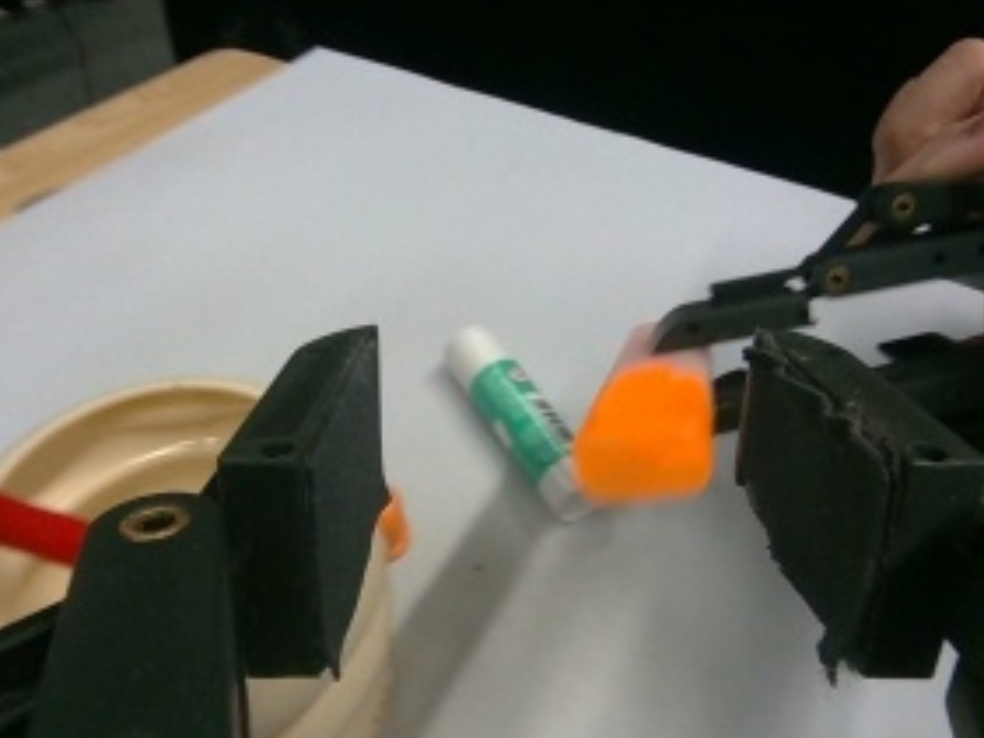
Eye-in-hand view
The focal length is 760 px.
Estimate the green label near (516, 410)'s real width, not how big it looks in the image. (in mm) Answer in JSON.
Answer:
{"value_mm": 24}
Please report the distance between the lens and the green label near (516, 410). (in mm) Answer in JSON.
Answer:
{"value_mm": 310}
